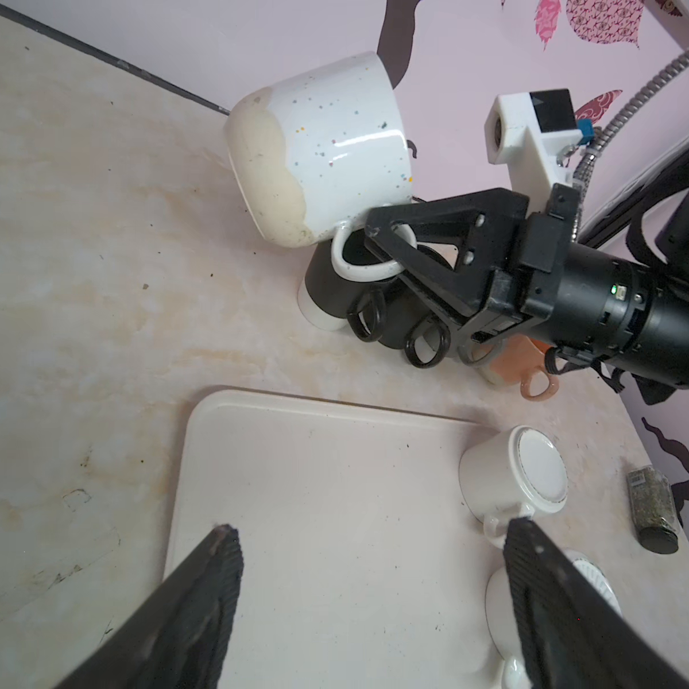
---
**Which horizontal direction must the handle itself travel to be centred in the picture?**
Left

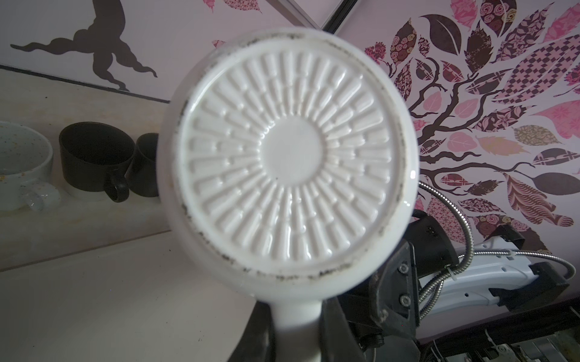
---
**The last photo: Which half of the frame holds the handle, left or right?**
Left

